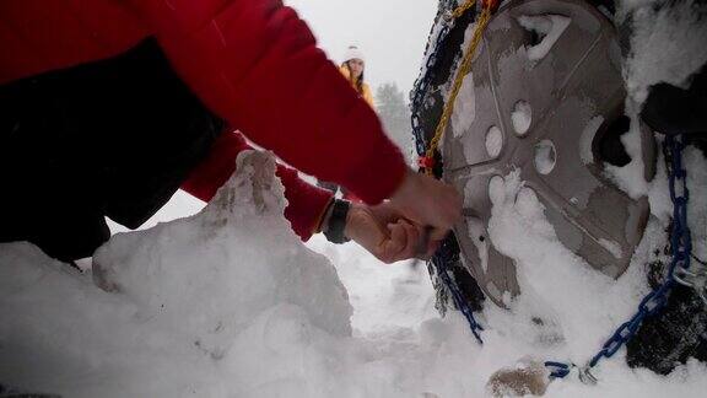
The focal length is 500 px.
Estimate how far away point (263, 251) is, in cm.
84.2
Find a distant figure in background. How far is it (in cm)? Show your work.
Location: (363, 91)
Endpoints: (344, 197), (357, 47)
Apparent size = √((357 - 344)² + (197 - 47)²) = 151 px
True size ≈ 120.0 cm
Depth = focal length · true size / apparent size = 500 · 120.0 / 151 = 397.4 cm
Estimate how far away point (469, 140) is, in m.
1.058
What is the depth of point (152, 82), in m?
0.890
